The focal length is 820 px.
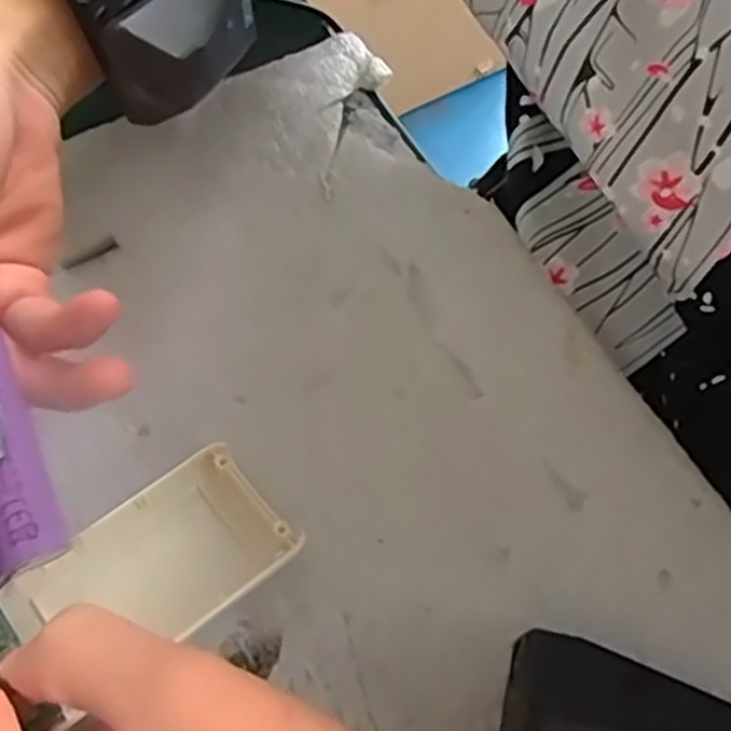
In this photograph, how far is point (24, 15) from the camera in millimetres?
246

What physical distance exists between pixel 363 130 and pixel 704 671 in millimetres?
213

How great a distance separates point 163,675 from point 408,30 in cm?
107.3

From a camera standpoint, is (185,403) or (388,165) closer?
(185,403)

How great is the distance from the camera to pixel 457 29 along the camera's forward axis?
46.00 inches

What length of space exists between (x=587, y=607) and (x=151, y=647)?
0.126m

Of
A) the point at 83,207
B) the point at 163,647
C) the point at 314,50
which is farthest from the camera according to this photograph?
the point at 314,50

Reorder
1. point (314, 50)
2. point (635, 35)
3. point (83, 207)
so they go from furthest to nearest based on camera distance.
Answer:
1. point (314, 50)
2. point (83, 207)
3. point (635, 35)

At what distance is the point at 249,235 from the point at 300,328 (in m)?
0.041

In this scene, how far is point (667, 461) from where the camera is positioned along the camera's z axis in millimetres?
256

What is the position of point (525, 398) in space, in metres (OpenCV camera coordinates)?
(0.051, 0.010, 0.264)

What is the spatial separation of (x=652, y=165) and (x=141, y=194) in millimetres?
173

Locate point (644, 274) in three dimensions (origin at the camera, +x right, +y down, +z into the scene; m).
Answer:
(0.108, -0.036, 0.322)

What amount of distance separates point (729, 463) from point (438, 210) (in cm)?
13.3

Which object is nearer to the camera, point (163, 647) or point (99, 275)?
point (163, 647)

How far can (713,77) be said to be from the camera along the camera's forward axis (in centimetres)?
23.2

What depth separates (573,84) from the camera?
244mm

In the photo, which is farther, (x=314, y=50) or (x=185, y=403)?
(x=314, y=50)

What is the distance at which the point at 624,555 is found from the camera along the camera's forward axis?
0.244 m

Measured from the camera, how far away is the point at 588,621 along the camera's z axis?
0.236m

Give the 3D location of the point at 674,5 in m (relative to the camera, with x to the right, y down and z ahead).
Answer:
(0.085, -0.099, 0.227)

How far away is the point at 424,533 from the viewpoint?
0.810 feet

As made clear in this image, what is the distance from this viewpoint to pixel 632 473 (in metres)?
0.254
